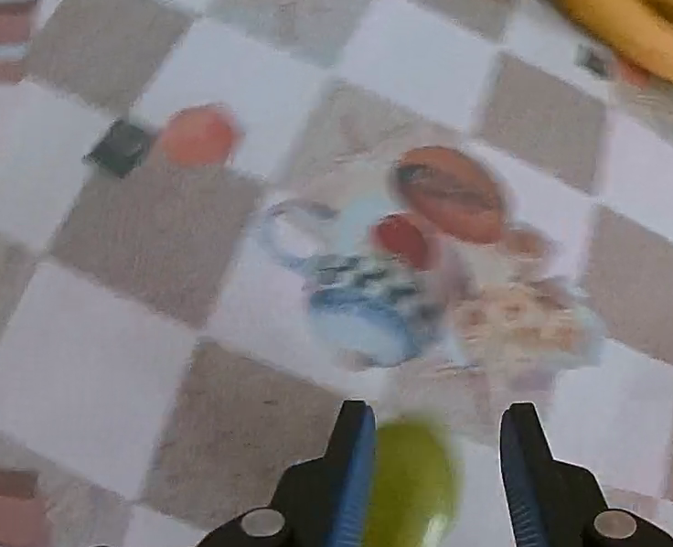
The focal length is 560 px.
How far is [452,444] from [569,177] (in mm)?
132

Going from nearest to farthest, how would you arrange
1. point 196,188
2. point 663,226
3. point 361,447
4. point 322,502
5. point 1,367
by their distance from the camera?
point 322,502 → point 361,447 → point 1,367 → point 196,188 → point 663,226

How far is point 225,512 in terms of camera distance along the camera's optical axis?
16.8cm

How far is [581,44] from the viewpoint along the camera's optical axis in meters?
0.27

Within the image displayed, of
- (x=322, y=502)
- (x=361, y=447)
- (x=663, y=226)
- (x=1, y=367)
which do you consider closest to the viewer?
(x=322, y=502)

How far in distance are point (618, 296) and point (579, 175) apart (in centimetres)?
5.9

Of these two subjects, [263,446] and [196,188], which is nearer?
[263,446]

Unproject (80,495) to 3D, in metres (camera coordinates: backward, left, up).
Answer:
(-0.160, 0.086, -0.071)

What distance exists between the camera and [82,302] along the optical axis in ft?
0.59

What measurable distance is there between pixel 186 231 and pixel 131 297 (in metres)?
0.03

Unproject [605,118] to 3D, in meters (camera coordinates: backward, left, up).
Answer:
(-0.255, -0.135, 0.080)

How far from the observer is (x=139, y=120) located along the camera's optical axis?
206 millimetres

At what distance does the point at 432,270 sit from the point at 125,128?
0.432 ft

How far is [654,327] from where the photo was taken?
0.22 meters

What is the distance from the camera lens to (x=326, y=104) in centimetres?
22.4

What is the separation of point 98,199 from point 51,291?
37 millimetres

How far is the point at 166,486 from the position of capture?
0.17 metres

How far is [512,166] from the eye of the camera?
233 millimetres

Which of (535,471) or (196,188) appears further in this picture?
(196,188)

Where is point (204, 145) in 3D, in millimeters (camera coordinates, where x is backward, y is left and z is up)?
(-208, 52, 48)

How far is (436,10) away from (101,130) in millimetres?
167

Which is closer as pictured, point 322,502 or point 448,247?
point 322,502

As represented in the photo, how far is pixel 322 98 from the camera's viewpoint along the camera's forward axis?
0.737 ft
